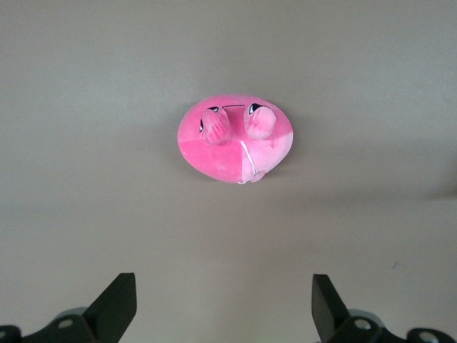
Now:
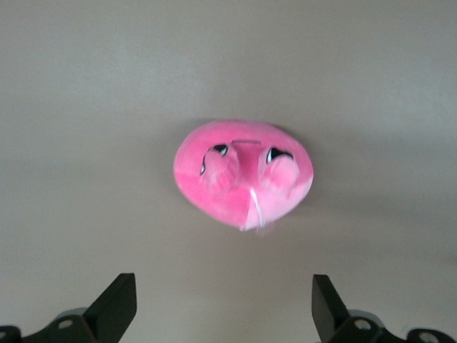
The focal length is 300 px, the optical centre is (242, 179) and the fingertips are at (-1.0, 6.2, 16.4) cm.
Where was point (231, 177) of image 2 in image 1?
[223, 128]
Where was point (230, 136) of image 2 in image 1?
[220, 102]
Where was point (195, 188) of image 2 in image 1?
[197, 151]
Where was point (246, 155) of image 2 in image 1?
[234, 114]
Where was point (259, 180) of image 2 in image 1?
[246, 131]
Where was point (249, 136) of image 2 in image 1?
[235, 101]
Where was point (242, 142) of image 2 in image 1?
[230, 106]
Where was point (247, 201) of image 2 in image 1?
[240, 152]
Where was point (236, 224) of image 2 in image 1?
[235, 178]
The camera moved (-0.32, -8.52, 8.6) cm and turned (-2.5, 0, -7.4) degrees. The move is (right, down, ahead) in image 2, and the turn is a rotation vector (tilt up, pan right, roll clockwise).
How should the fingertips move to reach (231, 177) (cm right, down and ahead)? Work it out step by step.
Match in image 1: (223, 128)
Lens distortion: small
With the camera's turn undone = (223, 128) rotated by (2.5, 0, 7.4) degrees = (230, 112)
Disparity in y = 112 - 177 = -65 px
Pixels from centre = 112 - 179 = -67 px
Depth = (focal length × move down - pixels from centre × move ahead) / disparity = (300 × (-8.52) - (-67) × 8.6) / (-65) = (-2556 - (-576.2)) / (-65) = -1979.8 / (-65) = 30.5 cm
Right of the camera = (x - centre x) × depth / focal length = (231 - 242) × 30.5 / 300 = -1.1 cm
Down from the camera = (y - centre y) × depth / focal length = (177 - 179) × 30.5 / 300 = -0.2 cm
Offset = (right, down, depth) - fingertips = (-1.1, -0.2, 30.5) - (-1.0, 6.2, 16.4) = (-0.1, -6.4, 14.1) cm
Would closing now pinch that exact spot? no
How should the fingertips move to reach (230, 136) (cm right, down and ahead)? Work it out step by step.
Match in image 1: (220, 102)
Lens distortion: small
With the camera's turn undone = (220, 102) rotated by (2.5, 0, 7.4) degrees = (231, 86)
Disparity in y = 86 - 136 = -50 px
Pixels from centre = 86 - 179 = -93 px
Depth = (focal length × move down - pixels from centre × move ahead) / disparity = (300 × (-8.52) - (-93) × 8.6) / (-50) = (-2556 - (-799.8)) / (-50) = -1756.2 / (-50) = 35.1 cm
Right of the camera = (x - centre x) × depth / focal length = (230 - 242) × 35.1 / 300 = -1.4 cm
Down from the camera = (y - centre y) × depth / focal length = (136 - 179) × 35.1 / 300 = -5.0 cm
Offset = (right, down, depth) - fingertips = (-1.4, -5.0, 35.1) - (-1.0, 6.2, 16.4) = (-0.4, -11.2, 18.7) cm
Would closing now pinch that exact spot? no
